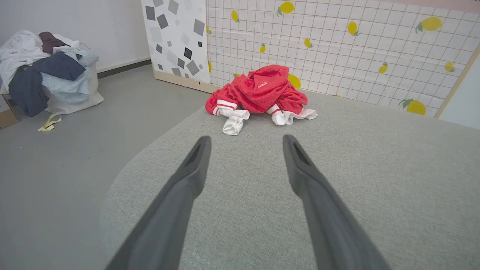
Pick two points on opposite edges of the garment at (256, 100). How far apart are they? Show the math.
Real size ≈ 18.8 cm
Edge pixels: (209, 112), (297, 90)
Size in the image = √((297 - 209)² + (112 - 90)²) = 91 px
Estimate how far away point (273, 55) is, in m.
1.002
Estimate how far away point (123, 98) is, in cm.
124.3
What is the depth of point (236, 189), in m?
0.242
